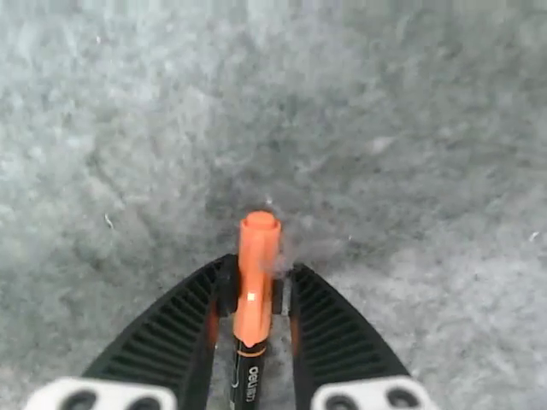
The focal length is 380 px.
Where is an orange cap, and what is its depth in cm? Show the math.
Location: (259, 228)
Edges: (252, 345), (261, 211)
Span in pixels = √((261 - 252)² + (345 - 211)²) = 134 px
Real span ≈ 4.2 cm
Distance from the camera = focal length × real span / span in pixels = 380 × 4.2 / 134 = 11.9 cm
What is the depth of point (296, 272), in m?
0.118
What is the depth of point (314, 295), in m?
0.109
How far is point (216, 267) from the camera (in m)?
0.118
